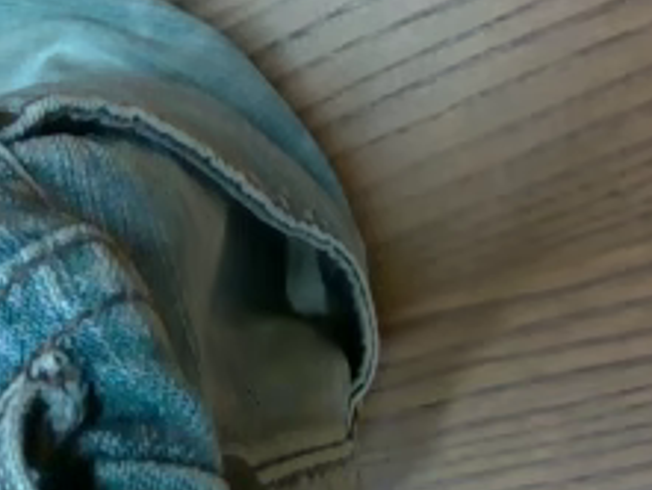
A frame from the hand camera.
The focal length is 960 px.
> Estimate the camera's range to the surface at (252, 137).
~291 millimetres
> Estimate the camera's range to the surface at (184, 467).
~84 millimetres
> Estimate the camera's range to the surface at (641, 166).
~305 millimetres
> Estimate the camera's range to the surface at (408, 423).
~326 millimetres
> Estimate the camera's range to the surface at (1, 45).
~304 millimetres
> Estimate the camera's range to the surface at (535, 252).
~312 millimetres
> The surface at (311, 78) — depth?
~310 millimetres
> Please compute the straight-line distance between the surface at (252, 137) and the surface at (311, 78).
~33 millimetres
